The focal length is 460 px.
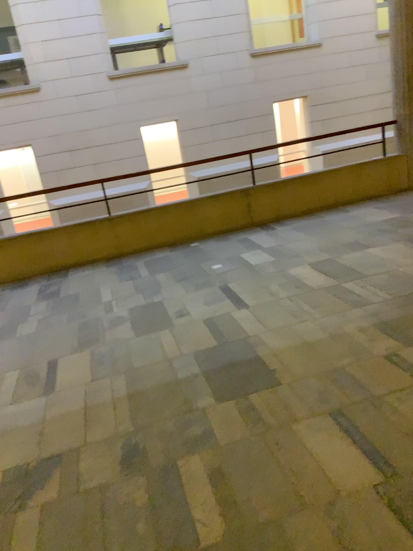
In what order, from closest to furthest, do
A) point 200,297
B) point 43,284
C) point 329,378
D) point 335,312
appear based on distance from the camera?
point 329,378, point 335,312, point 200,297, point 43,284

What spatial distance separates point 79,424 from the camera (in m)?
2.36

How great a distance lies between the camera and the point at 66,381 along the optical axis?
282 centimetres

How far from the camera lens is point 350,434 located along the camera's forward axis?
77.0 inches

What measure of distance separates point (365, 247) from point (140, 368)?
2501 mm

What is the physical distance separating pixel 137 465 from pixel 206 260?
9.56ft

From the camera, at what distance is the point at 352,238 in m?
4.57

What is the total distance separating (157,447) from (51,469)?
48 cm

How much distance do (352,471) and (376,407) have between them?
42 cm

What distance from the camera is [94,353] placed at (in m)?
3.12

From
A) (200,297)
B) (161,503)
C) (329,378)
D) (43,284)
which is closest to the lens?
(161,503)

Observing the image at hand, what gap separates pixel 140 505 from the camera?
178 centimetres

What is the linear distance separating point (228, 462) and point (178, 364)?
0.94m

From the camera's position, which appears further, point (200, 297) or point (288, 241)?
point (288, 241)

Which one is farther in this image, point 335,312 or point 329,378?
point 335,312

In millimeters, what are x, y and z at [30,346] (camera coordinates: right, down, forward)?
(-1304, 573, 3408)

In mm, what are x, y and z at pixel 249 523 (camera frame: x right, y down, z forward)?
(156, 897, 1623)

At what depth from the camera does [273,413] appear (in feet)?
7.17

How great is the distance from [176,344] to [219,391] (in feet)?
2.27

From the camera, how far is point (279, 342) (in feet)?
9.29

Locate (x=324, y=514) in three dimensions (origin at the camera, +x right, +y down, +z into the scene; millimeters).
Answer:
(418, 858, 1606)

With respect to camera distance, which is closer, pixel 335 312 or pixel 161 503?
pixel 161 503

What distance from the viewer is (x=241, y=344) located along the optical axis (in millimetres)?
2900
